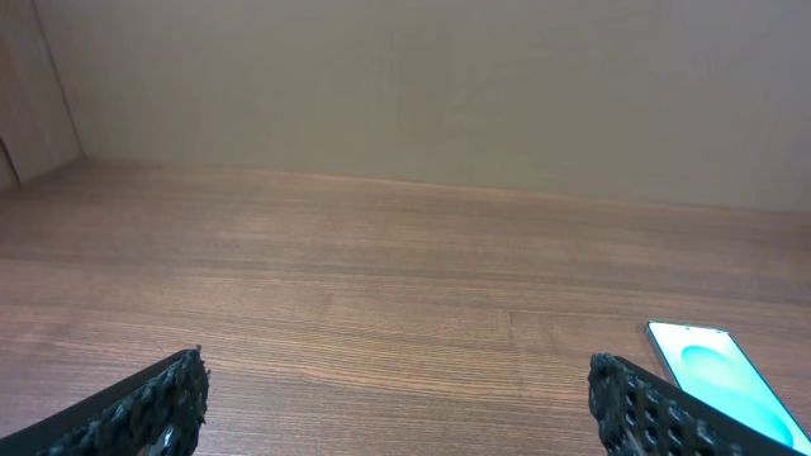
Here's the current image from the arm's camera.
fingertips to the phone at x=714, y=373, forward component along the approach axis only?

16.7 cm.

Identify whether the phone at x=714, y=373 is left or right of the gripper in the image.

Right.

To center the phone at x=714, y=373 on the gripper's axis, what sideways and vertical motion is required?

Right 24.2 cm, then down 17.0 cm.

